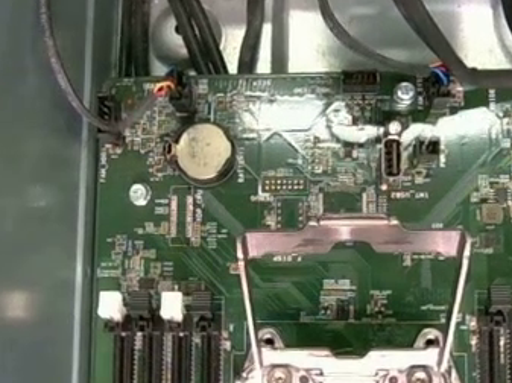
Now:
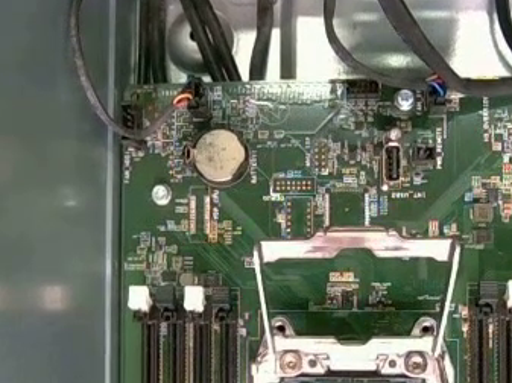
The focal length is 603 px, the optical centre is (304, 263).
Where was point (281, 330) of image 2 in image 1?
[270, 343]
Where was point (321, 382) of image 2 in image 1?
out of view
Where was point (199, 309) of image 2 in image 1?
[178, 318]
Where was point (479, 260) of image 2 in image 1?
[488, 266]
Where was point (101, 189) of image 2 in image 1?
[72, 185]
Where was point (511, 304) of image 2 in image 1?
out of view
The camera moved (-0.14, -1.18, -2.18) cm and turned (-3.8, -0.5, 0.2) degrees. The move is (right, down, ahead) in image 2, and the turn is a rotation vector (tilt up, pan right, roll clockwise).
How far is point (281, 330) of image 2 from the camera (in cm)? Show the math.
Match in image 1: (270, 343)
Lens distortion: small
With the camera's turn undone = (270, 343) rotated by (3.8, 0.5, -0.2) degrees = (276, 303)
Shift in y = 303 - 330 = -27 px
Pixels from centre = 303 - 263 = 40 px
Depth = (focal length * move down - pixels from centre * move ahead) / shift = (603 * (-1.18) - 40 * (-2.18)) / (-27) = (-711.54 - (-87.2)) / (-27) = -624.34 / (-27) = 23.1 cm
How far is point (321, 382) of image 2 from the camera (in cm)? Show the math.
Match in image 1: out of view, so can't triangulate
Depth ~ 22.5 cm
